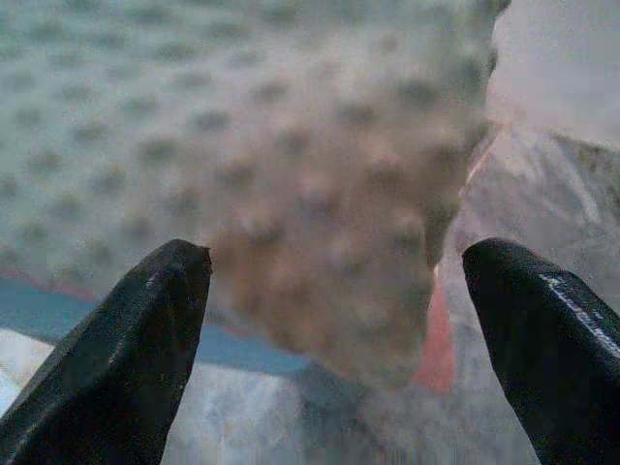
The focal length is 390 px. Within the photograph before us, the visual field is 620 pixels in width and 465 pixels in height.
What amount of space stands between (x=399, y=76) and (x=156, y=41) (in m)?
0.07

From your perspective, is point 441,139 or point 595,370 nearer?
point 595,370

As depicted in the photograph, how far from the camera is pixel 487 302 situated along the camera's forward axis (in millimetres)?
91

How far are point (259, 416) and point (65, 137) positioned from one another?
46.7 cm

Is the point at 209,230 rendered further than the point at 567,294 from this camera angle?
Yes

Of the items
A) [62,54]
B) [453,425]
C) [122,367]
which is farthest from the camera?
[453,425]

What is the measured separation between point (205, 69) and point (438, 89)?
6.3 centimetres

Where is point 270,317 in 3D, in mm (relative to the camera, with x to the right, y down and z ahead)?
(-11, 24, 110)

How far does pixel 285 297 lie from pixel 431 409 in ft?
1.50

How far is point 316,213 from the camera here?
0.10 metres

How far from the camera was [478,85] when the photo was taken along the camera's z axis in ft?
0.32

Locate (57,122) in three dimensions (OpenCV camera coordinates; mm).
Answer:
(-72, -31, 113)

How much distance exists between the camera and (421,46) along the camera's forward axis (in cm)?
9.6

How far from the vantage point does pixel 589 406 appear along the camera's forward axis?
60mm

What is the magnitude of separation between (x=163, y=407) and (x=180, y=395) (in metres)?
0.01

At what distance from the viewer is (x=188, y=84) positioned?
10.9 cm

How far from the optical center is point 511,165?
0.59 m

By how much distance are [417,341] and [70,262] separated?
99 mm

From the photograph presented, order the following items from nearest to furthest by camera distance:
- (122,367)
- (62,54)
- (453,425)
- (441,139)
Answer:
1. (122,367)
2. (441,139)
3. (62,54)
4. (453,425)

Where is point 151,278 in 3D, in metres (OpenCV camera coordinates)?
(-0.030, 0.009, 0.074)

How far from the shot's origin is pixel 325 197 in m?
0.10

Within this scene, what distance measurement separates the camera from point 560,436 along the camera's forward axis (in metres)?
0.07

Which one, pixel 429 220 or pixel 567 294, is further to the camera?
pixel 429 220
